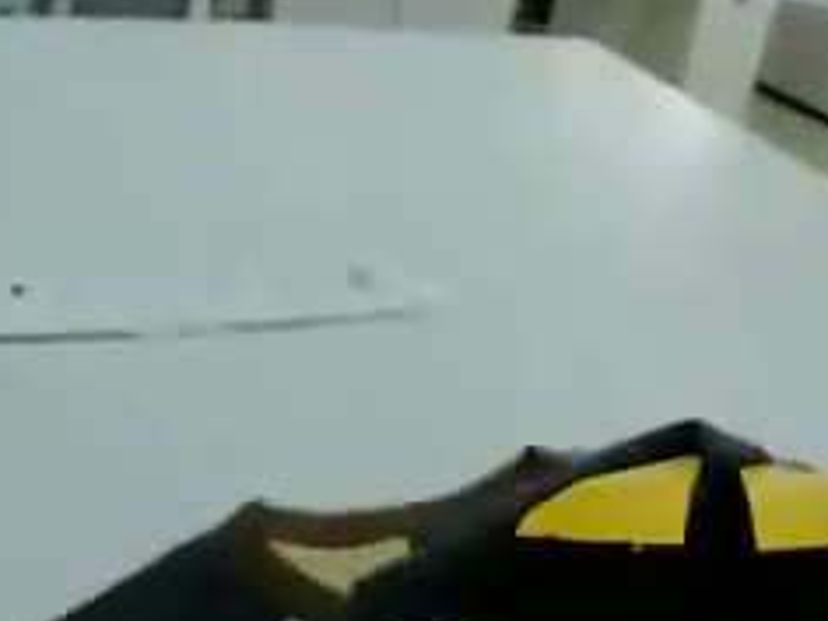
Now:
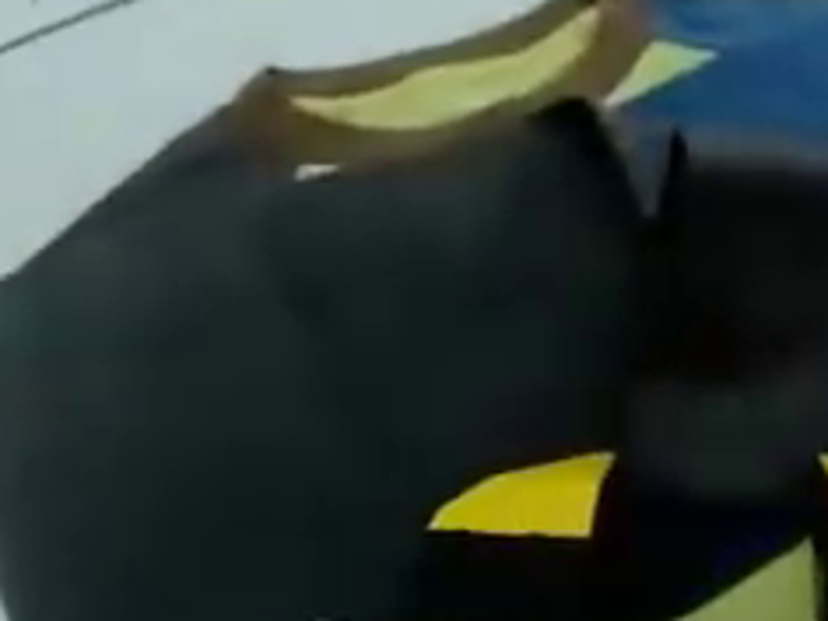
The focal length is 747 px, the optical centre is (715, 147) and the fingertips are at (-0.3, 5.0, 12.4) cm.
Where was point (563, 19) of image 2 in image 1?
[506, 497]
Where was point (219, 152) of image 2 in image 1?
[218, 576]
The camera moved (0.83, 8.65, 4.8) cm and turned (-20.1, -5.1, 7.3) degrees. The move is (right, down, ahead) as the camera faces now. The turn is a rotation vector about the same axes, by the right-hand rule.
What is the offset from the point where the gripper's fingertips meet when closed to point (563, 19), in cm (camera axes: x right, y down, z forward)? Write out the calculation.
In image 1: (506, 497)
Lens distortion: too large to triangulate
Depth ≈ 24.5 cm
Right of the camera ≈ -5.1 cm
Down from the camera ≈ -4.3 cm
Offset = (right, down, depth) - fingertips = (-5.1, -4.3, 24.5) - (-0.3, 5.0, 12.4) = (-4.8, -9.3, 12.1) cm
Between the fingers? no
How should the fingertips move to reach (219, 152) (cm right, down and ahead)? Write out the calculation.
In image 1: (218, 576)
Lens distortion: too large to triangulate
Depth ≈ 17.3 cm
Right of the camera ≈ -13.7 cm
Down from the camera ≈ 0.1 cm
Offset = (right, down, depth) - fingertips = (-13.7, 0.1, 17.3) - (-0.3, 5.0, 12.4) = (-13.4, -4.9, 4.9) cm
Between the fingers? no
